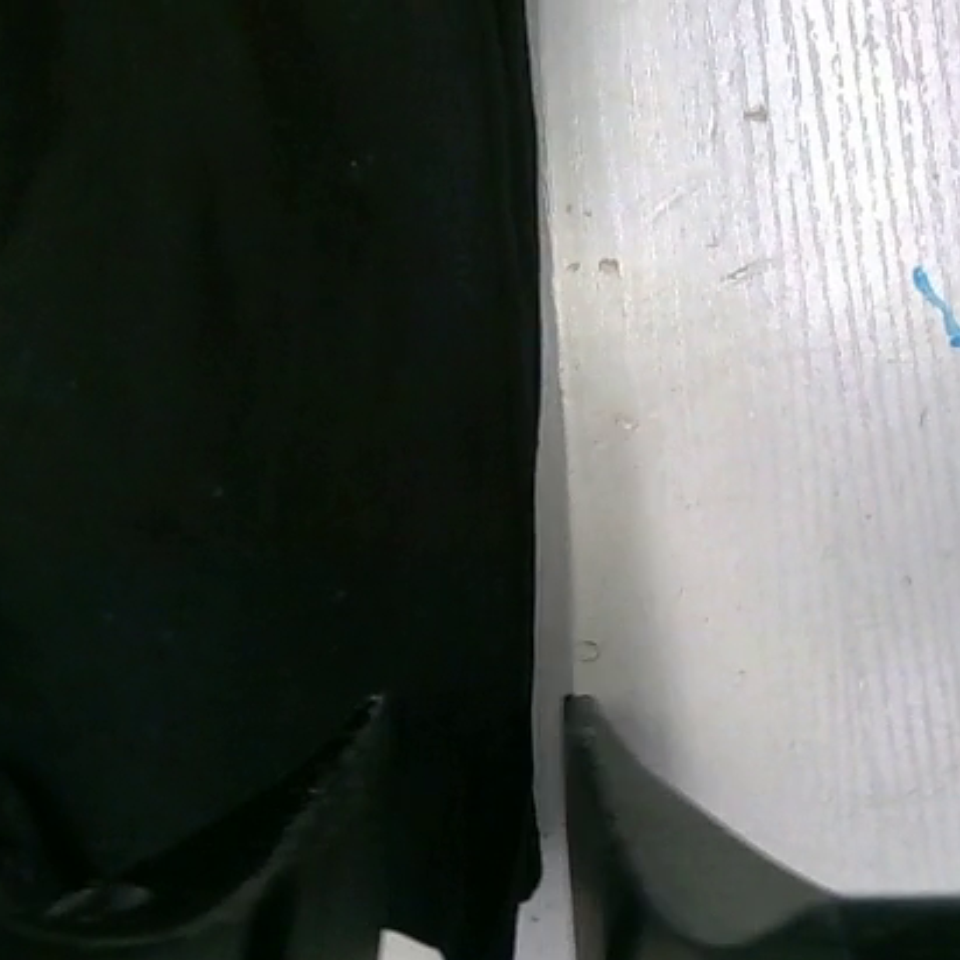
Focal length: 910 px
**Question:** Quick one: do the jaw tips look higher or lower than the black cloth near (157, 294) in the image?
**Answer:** Lower

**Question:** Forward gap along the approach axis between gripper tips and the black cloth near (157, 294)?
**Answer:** 5.6 centimeters

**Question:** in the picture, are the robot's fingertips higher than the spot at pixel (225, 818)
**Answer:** Yes

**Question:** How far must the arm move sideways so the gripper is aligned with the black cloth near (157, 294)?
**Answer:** Left by 5.6 centimeters

